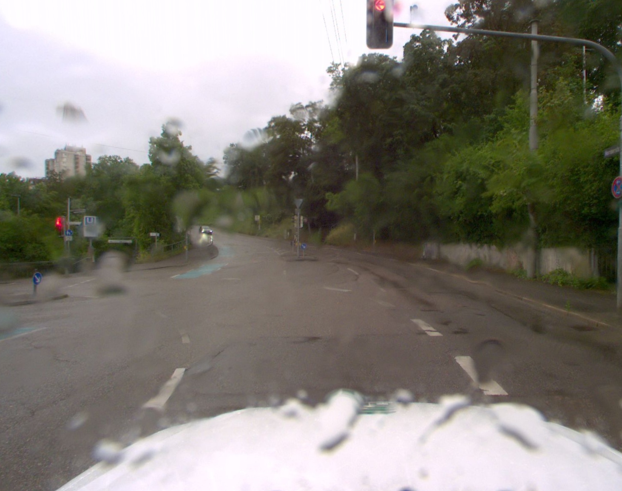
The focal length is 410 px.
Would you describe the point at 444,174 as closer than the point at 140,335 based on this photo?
No

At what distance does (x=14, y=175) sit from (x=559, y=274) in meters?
85.2

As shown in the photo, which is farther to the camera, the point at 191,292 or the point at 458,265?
the point at 458,265

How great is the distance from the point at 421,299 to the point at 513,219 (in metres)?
7.75

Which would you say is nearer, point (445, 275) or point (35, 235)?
point (445, 275)

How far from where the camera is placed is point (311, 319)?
8501 mm

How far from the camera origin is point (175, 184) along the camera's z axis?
125ft

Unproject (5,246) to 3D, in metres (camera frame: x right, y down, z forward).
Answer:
(-17.23, 0.04, 25.65)

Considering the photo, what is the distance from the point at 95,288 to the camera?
17.9 meters

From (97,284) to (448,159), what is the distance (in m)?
18.1

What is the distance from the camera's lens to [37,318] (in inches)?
418

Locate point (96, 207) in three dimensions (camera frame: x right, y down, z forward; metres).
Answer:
(-38.86, -6.88, 80.65)

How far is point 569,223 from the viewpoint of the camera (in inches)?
472

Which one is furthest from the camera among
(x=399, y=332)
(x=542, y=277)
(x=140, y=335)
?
(x=542, y=277)

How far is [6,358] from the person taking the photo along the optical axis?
6.66 meters

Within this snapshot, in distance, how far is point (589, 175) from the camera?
10.1 m

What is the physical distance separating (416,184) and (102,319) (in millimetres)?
19240

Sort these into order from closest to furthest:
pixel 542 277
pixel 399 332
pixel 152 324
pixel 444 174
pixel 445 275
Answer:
pixel 399 332, pixel 152 324, pixel 542 277, pixel 445 275, pixel 444 174

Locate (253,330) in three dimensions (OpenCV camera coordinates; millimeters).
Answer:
(-1005, 1533, 7697)

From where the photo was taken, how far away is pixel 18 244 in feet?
85.7

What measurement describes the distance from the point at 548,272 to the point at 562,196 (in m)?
3.97

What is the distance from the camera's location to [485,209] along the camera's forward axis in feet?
59.5

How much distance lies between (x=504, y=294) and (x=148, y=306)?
9936mm
